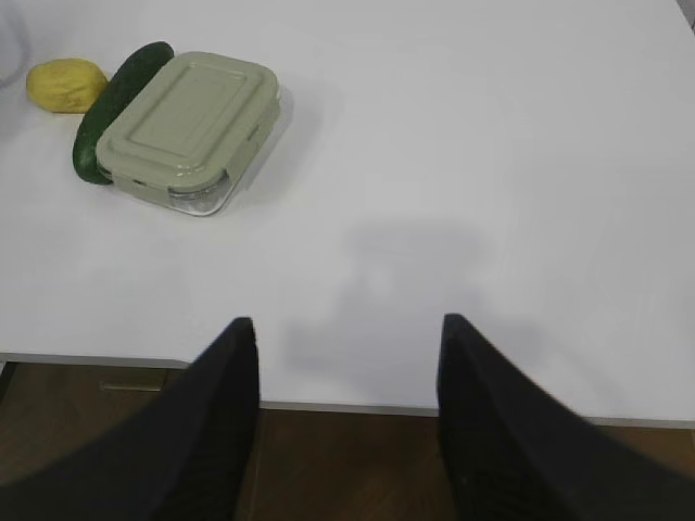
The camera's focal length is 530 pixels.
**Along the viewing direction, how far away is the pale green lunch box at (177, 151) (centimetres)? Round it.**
37 centimetres.

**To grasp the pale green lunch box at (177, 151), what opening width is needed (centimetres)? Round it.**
roughly 10 centimetres

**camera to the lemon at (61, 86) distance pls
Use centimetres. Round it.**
47 centimetres.

